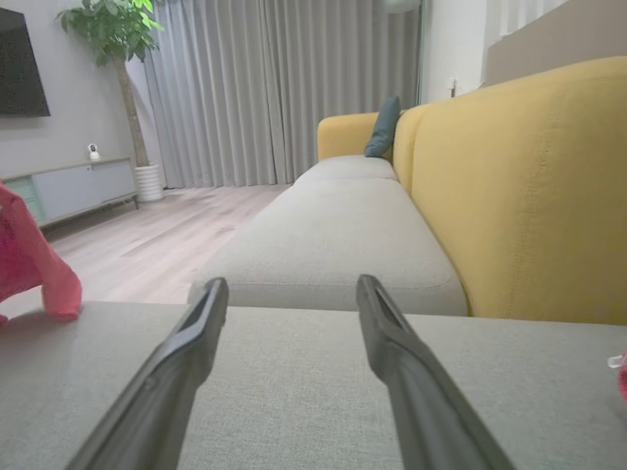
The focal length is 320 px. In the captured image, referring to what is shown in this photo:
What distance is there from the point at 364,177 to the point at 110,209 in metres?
2.80

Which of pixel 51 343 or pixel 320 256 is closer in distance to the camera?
pixel 51 343

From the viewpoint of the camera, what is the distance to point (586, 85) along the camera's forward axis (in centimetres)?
43.4

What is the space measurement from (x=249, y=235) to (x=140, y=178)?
295.7cm

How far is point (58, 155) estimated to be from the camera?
8.455 ft

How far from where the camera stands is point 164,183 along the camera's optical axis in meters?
4.12

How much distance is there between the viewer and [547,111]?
0.46 m

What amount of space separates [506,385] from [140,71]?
442.3 cm

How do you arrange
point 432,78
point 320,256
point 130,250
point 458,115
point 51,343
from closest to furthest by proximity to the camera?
point 51,343 → point 320,256 → point 458,115 → point 130,250 → point 432,78

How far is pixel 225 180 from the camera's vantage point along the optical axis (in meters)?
4.03

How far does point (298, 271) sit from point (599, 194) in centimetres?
46.5

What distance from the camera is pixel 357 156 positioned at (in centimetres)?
254.2

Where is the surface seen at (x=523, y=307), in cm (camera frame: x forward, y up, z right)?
(51.0, -11.3, 32.4)

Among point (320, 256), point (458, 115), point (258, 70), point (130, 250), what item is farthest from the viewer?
point (258, 70)

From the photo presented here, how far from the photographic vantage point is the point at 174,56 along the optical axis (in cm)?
366.4

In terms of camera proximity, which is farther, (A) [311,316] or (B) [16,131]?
(B) [16,131]

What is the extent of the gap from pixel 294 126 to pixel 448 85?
1.90 metres

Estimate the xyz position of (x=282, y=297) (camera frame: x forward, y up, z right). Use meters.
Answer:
(0.610, -0.120, -0.060)

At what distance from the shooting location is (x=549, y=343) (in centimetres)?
35.7

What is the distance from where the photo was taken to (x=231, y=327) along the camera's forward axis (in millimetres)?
403

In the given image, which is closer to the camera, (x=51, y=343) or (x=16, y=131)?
(x=51, y=343)

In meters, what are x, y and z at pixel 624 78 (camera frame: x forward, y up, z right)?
(0.420, 0.193, 0.383)

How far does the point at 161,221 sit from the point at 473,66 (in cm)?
232.3
